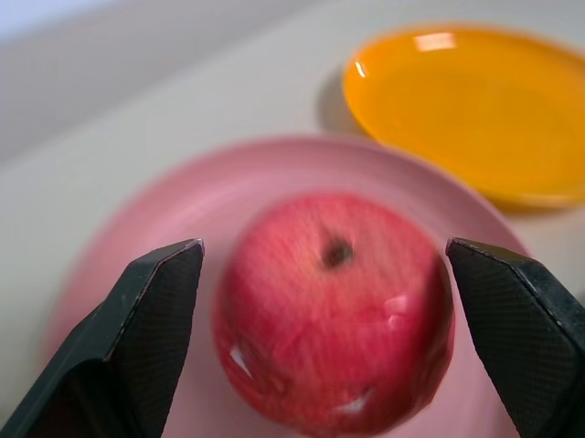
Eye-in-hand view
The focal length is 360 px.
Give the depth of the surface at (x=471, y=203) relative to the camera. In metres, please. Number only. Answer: 0.179
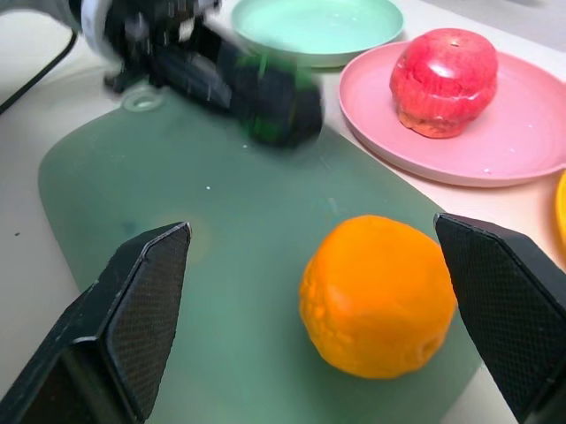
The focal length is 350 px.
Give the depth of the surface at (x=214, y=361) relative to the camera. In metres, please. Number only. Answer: 0.170
